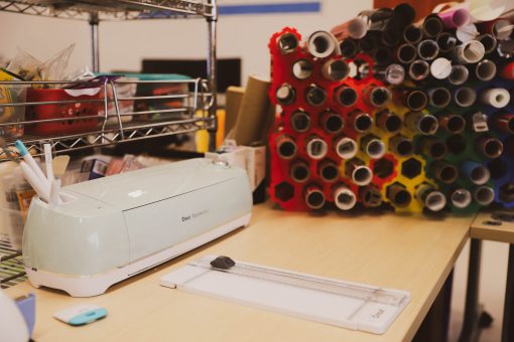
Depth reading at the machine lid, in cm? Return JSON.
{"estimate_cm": 169}
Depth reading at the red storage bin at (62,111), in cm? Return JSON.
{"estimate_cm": 170}
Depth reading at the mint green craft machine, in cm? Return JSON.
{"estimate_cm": 156}
